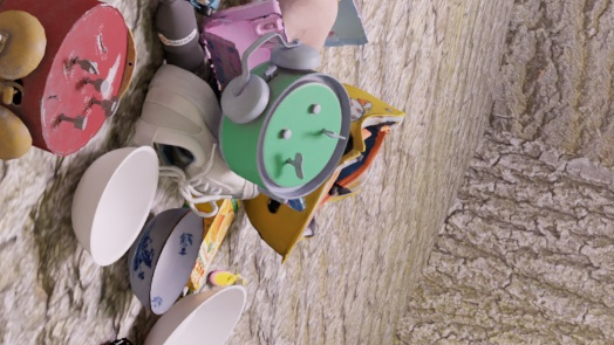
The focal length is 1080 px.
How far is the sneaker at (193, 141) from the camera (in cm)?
105.8
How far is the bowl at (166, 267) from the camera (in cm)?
109.6
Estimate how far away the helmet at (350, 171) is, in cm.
131.4
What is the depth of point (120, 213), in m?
0.918
